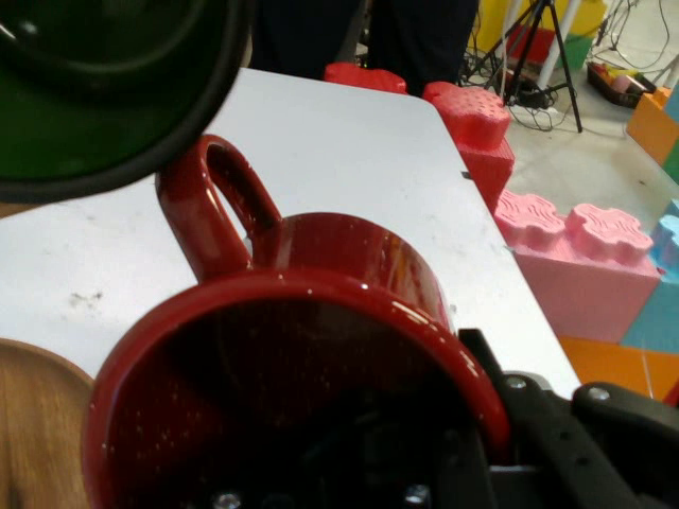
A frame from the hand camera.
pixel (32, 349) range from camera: 319 mm
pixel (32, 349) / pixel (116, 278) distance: 87 mm
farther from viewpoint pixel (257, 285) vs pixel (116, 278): Pixel (116, 278)
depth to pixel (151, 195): 483 mm
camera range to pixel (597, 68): 2990 mm
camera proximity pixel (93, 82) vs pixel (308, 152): Pixel (93, 82)
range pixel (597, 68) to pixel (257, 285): 3232 mm
